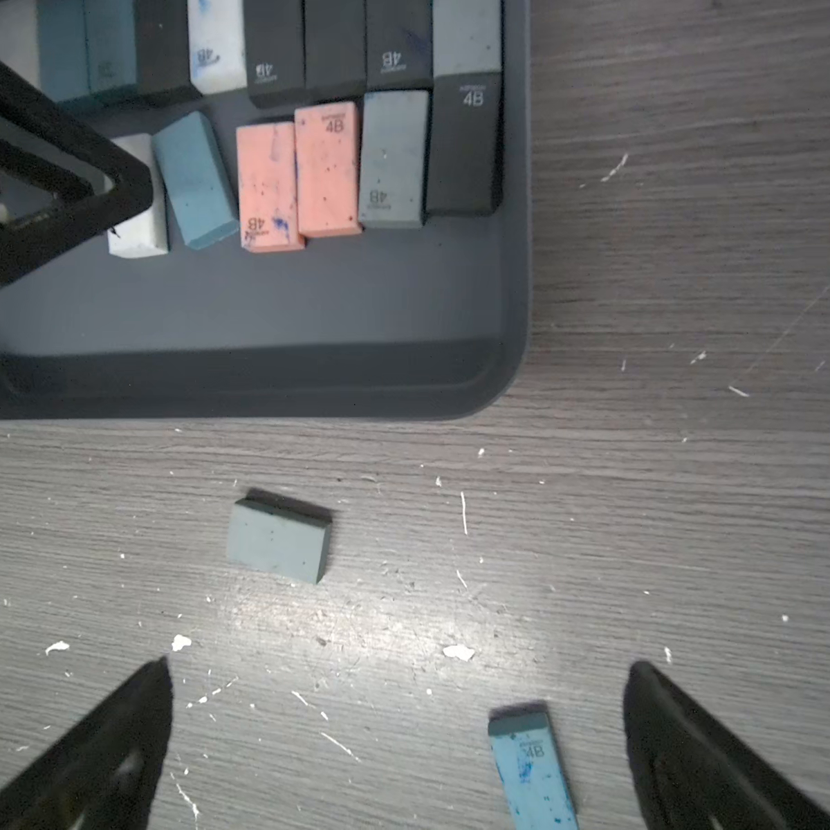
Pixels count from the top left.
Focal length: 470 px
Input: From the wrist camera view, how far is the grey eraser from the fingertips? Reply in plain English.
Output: 4.9 inches.
